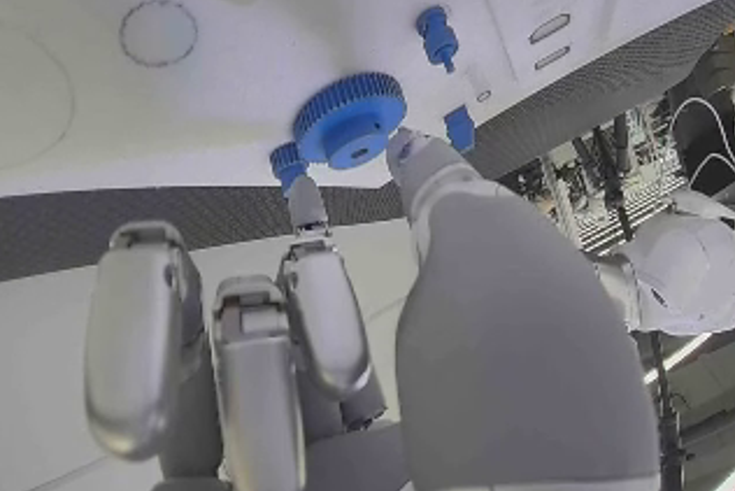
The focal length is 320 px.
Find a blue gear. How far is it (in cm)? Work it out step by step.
Pixel: (350, 119)
Opposite edges: (299, 148), (403, 96)
Size in pixels = √((403 − 299)² + (148 − 96)²) = 116 px
True size ≈ 5.7 cm
Distance = focal length × true size ÷ size in pixels = 320 × 5.7 ÷ 116 = 15.7 cm
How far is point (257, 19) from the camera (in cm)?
8.6
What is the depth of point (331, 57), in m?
0.121
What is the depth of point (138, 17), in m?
0.061
